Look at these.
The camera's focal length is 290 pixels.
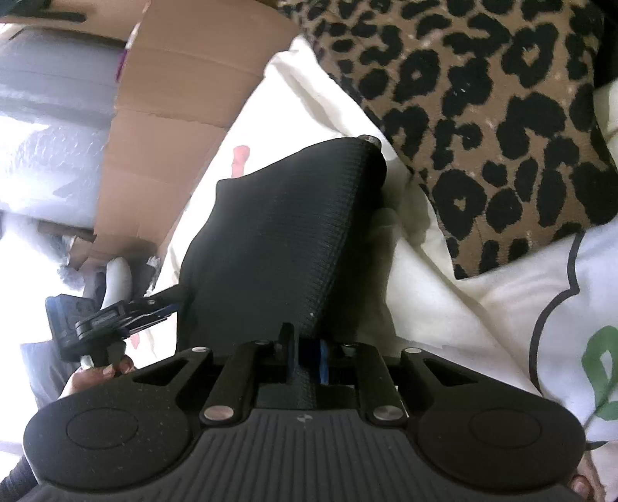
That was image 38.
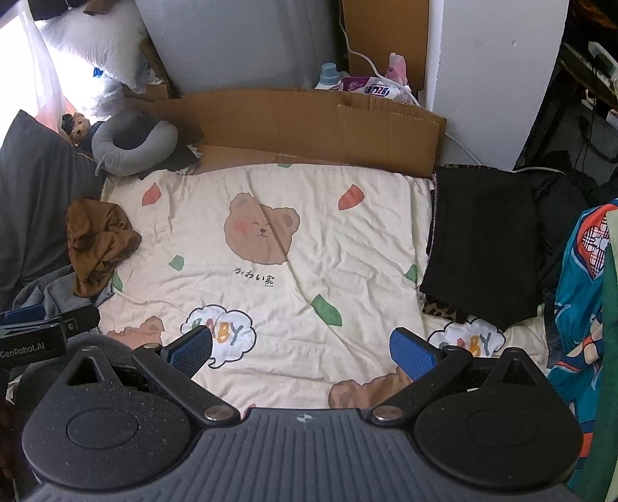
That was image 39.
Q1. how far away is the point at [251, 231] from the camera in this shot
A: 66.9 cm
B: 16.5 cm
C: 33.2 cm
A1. A

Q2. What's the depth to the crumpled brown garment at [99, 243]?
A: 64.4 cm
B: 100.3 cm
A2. A

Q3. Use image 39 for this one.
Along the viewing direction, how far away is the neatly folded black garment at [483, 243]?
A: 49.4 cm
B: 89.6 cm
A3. A

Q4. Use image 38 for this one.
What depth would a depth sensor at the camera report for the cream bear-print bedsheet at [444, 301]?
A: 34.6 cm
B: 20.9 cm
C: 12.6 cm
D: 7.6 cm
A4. C

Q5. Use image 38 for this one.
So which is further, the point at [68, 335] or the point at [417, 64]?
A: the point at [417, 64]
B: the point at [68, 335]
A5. B

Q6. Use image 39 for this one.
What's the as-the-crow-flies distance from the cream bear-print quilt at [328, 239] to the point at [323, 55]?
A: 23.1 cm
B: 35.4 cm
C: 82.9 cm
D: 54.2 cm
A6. D

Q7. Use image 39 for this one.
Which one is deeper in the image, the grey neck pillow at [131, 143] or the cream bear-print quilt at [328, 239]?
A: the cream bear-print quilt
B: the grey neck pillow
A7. B

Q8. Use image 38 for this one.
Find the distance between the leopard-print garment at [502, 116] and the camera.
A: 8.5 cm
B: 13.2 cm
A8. A

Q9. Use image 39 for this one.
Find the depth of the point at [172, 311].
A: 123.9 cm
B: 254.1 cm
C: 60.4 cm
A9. C

